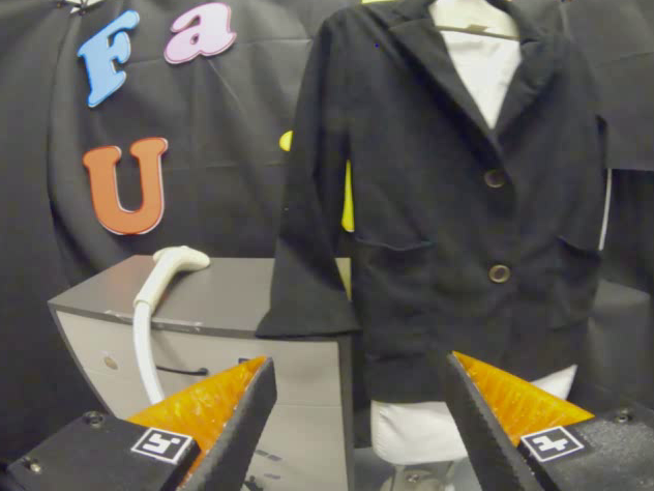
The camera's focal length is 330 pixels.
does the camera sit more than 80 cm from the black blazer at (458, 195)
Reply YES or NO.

NO

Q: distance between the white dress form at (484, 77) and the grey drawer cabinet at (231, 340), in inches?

19.2 in

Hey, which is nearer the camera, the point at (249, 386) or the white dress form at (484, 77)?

the point at (249, 386)

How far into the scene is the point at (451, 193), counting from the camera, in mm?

343 mm

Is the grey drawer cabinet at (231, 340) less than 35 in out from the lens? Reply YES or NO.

YES

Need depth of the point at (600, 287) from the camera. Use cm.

83.0 cm

